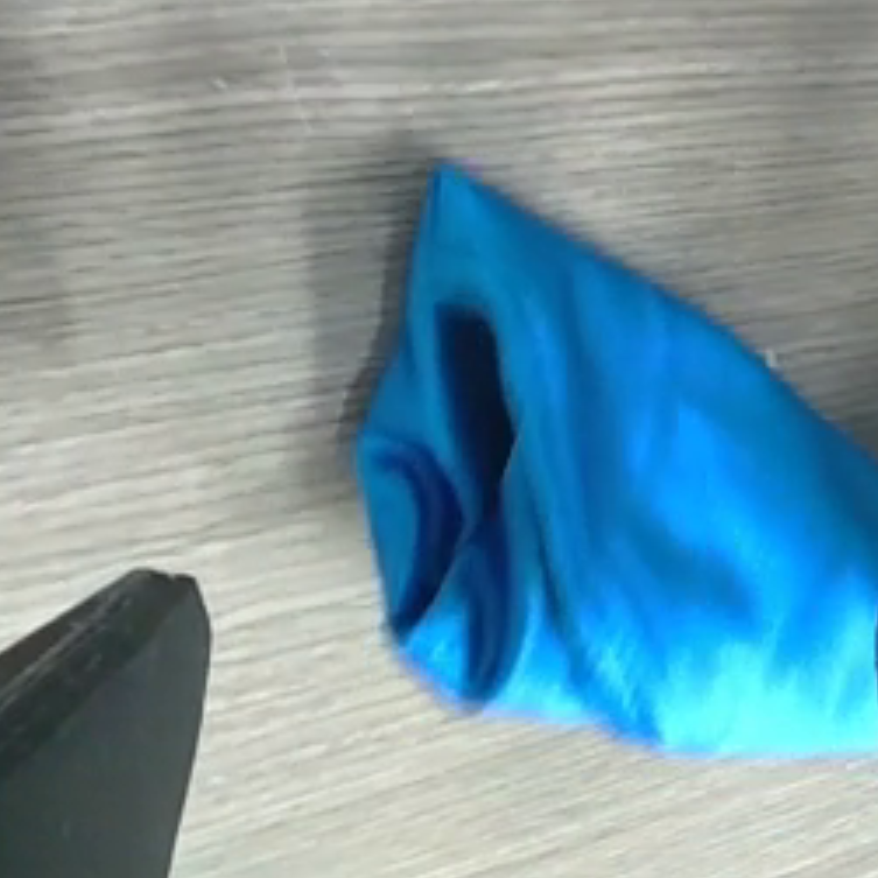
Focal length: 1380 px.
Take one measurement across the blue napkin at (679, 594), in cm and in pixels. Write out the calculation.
Physical span ≈ 6.0 cm
Edges: (603, 724), (796, 395)
Apparent span = √((796 − 603)² + (724 − 395)²) = 381 px
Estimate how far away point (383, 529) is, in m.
0.198
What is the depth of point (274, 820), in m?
0.228
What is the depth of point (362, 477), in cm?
20.0
